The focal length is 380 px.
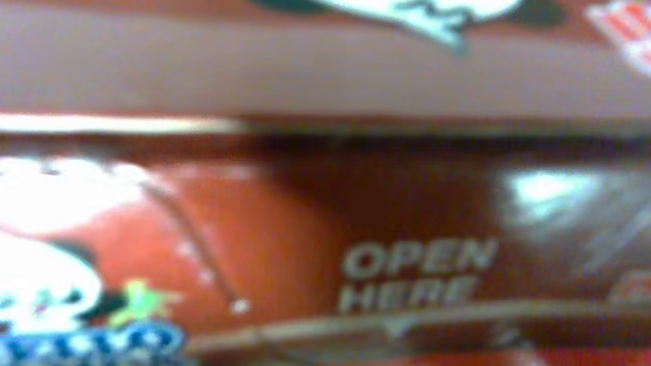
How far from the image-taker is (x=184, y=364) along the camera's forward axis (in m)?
0.068

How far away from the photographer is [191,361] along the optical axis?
68 millimetres

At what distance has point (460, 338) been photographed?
72 millimetres

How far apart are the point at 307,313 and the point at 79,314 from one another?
0.118ft

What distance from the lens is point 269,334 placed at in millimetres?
65

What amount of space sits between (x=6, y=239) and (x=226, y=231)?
2.9 centimetres

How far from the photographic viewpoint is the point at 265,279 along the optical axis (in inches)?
2.30

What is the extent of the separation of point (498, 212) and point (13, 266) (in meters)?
0.070

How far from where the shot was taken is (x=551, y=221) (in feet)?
0.193

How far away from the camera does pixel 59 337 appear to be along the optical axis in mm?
60

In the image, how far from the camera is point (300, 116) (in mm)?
46

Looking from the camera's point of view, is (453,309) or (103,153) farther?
(453,309)

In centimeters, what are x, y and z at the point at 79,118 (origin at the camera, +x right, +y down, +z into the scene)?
(-2.9, -0.7, 4.2)

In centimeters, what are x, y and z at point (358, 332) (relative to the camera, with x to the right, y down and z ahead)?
(0.6, 2.7, 6.8)

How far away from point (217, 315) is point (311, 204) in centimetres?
2.7

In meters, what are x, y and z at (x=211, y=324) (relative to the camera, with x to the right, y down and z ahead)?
(-0.019, 0.024, 0.063)

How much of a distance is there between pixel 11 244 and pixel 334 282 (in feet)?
0.151

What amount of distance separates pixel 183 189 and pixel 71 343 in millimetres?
38

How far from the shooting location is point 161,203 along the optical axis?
0.049 m
